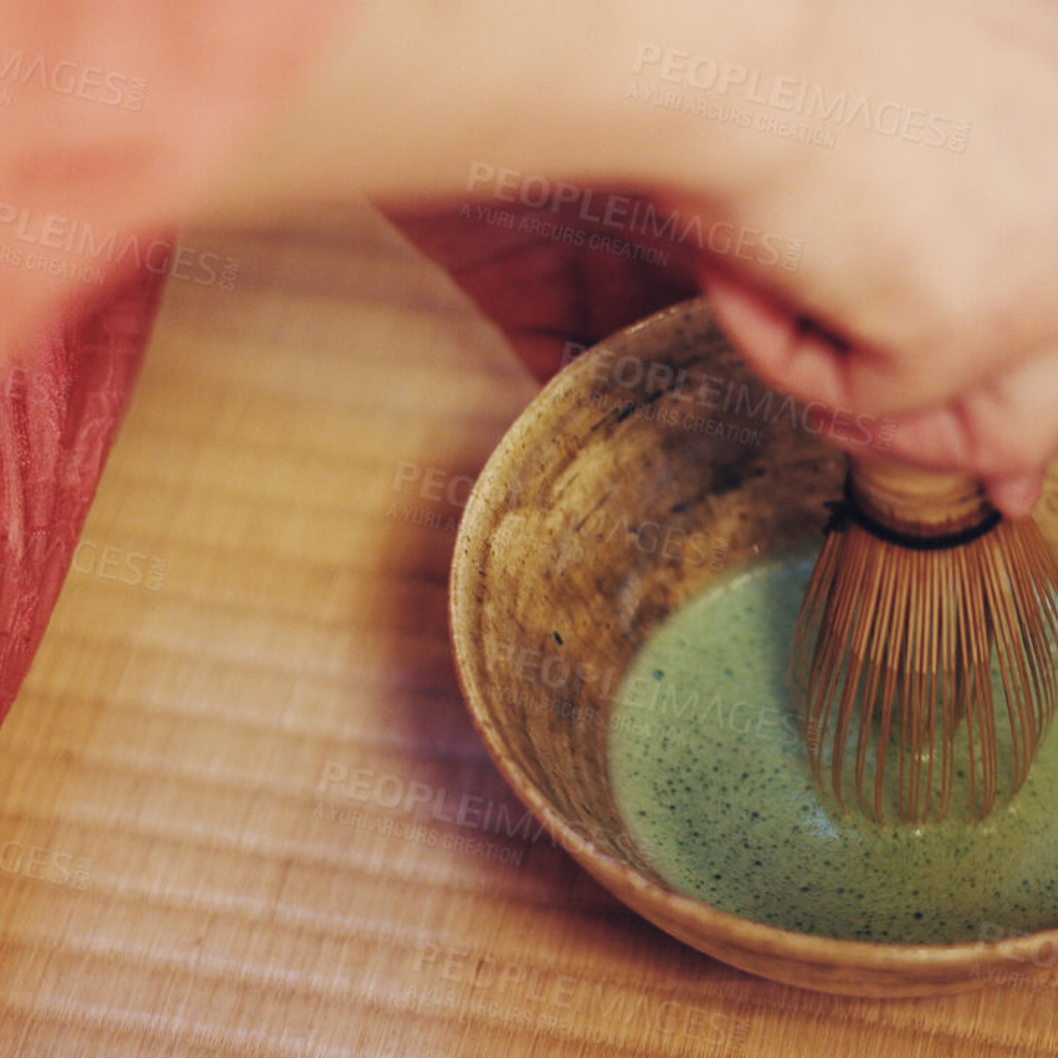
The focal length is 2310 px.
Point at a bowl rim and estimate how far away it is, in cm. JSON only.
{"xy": [805, 942], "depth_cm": 30.7}
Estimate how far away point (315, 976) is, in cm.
37.7
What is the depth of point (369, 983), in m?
0.376
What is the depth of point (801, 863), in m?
0.378
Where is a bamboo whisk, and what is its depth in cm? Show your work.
Pixel: (929, 647)
Opposite edges: (923, 822), (932, 473)
Span in the image = √((932 − 923)² + (822 − 473)²) = 349 px
Physical span ≈ 5.6 cm
Distance = focal length × physical span ÷ span in the image = 2310 × 5.6 ÷ 349 = 37.1 cm
